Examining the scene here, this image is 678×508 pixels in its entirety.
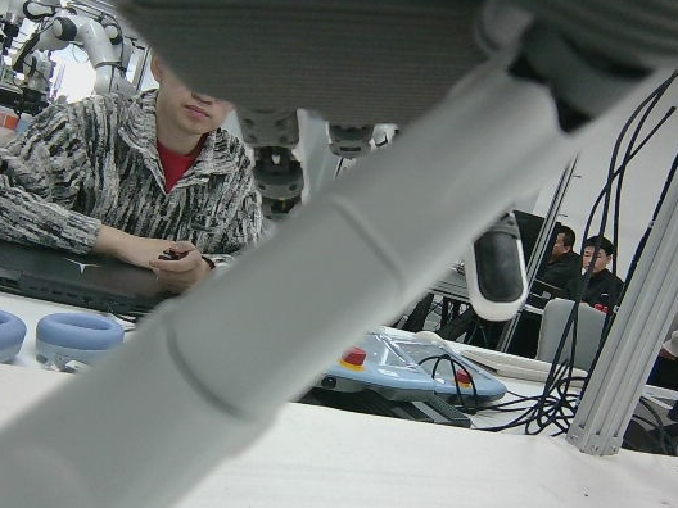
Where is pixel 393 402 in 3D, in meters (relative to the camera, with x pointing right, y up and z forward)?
(0.078, -0.212, 0.842)

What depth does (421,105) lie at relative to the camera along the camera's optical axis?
0.101m

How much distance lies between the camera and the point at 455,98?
0.078m

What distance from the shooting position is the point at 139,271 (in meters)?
1.035

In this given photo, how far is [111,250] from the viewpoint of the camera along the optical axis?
41.04 inches

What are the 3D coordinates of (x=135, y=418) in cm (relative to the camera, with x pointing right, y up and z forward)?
(-2.3, -1.9, 6.8)

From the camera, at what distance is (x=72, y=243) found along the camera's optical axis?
1.004m

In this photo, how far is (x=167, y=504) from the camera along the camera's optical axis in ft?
0.224

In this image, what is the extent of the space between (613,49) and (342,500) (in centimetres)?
40.3

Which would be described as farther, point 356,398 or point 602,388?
point 356,398

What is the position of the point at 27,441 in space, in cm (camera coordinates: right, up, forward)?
(-3.6, -2.2, 6.9)

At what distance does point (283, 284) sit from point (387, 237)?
0.014 m

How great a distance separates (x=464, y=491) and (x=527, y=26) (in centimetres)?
48.1

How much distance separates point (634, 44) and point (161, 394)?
0.067 meters

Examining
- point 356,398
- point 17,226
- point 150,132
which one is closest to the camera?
point 356,398

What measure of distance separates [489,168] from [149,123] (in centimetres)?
116.2

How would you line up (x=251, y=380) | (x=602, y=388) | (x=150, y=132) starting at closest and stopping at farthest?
(x=251, y=380) < (x=602, y=388) < (x=150, y=132)

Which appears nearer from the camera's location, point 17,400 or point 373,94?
point 373,94

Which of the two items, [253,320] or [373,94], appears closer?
[253,320]

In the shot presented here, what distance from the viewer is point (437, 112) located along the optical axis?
7.8 cm

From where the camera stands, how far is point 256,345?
0.227ft

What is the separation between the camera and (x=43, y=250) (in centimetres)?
98.0
